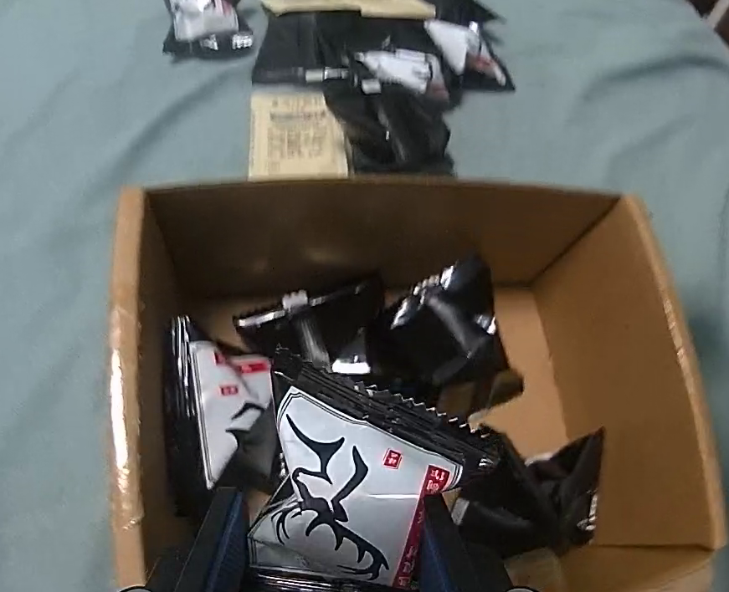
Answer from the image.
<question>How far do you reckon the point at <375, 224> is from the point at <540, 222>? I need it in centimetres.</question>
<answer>About 6.3 centimetres apart.</answer>
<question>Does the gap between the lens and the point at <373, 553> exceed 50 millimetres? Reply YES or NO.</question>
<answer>YES.</answer>
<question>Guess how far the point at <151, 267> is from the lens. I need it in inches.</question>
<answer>Its depth is about 5.3 inches.</answer>
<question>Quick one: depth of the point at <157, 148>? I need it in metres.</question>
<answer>That's 0.234 metres.</answer>
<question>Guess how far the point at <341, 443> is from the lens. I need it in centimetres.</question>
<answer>About 11.1 centimetres from the camera.</answer>
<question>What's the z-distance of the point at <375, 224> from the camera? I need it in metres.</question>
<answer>Around 0.172 metres.</answer>
